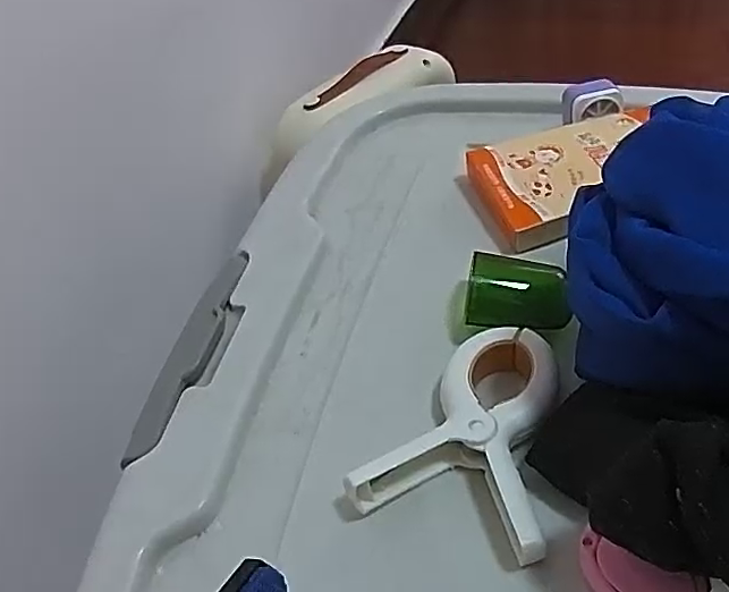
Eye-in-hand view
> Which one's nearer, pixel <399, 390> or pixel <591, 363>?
Closer: pixel <591, 363>
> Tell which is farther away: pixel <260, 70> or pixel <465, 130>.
Pixel <260, 70> is farther.
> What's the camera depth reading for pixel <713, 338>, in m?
Looks like 0.19 m.
